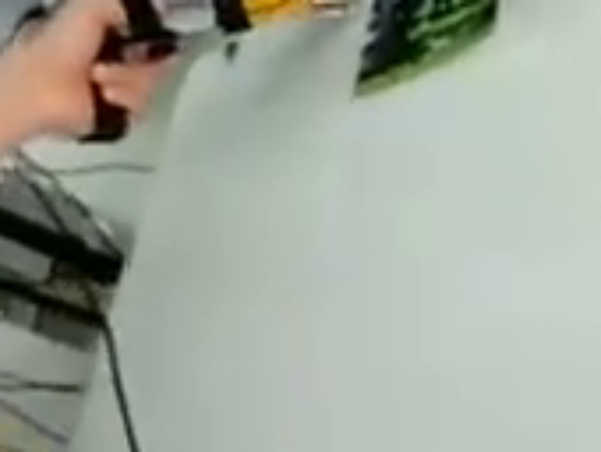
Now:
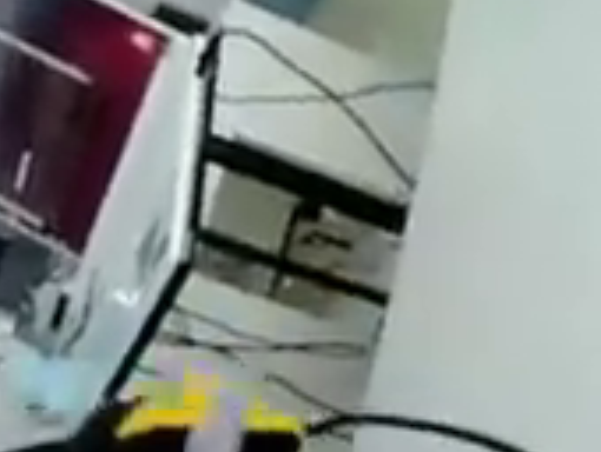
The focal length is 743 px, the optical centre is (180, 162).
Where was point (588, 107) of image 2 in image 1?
[257, 227]
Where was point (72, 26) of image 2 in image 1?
out of view
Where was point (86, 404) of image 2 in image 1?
out of view
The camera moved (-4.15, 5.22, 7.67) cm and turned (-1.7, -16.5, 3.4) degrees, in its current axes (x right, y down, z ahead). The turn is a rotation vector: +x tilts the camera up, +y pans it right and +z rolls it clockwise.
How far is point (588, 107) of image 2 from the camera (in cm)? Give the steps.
Match in image 1: (257, 227)
Lens distortion: too large to triangulate
Depth by eye ≈ 37.1 cm
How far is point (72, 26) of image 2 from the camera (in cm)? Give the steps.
Match in image 1: out of view, so can't triangulate
Depth by eye ≈ 67.2 cm
